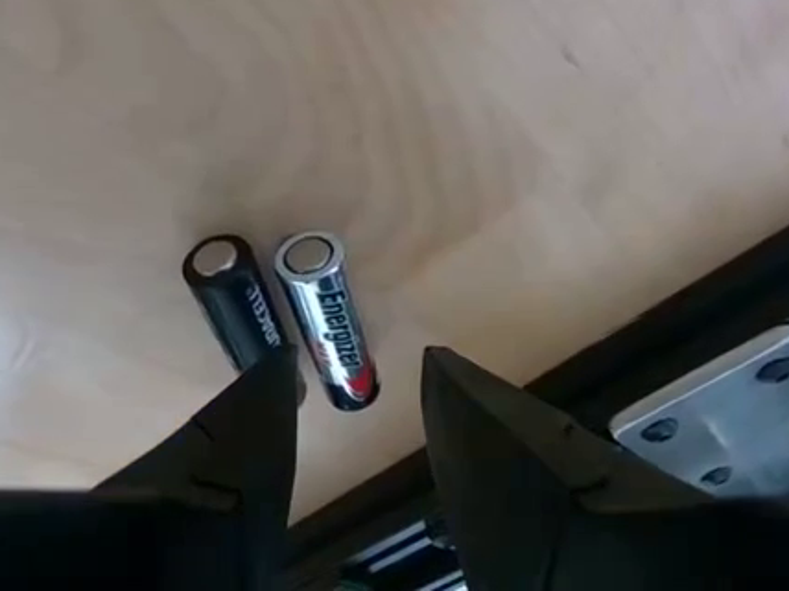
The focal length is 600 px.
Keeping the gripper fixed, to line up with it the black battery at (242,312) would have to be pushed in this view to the right.
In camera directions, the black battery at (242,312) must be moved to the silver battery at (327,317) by 16 millimetres right, 2 millimetres down and 7 millimetres forward.
